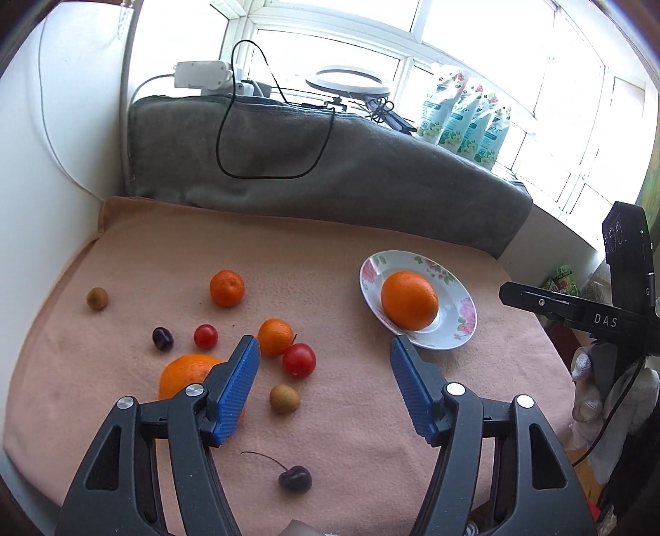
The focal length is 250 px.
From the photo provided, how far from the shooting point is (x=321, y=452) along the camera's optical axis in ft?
0.582

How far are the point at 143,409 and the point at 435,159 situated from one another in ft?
1.524

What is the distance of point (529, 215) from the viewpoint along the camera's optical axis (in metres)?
0.467

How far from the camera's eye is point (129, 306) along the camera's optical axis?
0.758 ft

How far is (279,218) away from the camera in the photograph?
41.5 centimetres

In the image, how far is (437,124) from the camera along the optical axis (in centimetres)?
48.6

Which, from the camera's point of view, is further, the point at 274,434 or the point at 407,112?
the point at 407,112

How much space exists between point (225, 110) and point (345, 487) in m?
0.467

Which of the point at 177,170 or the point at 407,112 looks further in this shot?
the point at 407,112

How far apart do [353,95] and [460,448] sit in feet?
2.152

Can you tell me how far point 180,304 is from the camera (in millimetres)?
259

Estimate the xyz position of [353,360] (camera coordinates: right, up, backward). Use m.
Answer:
(0.030, -0.092, -0.260)

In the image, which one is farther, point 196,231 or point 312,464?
point 196,231

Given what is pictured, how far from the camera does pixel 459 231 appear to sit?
483mm

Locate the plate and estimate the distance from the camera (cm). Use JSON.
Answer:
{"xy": [461, 325], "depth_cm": 30.8}

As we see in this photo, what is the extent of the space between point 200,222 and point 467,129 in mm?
643

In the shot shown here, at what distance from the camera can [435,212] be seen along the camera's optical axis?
1.454 feet

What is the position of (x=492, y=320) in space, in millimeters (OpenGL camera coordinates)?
(286, -79, -361)
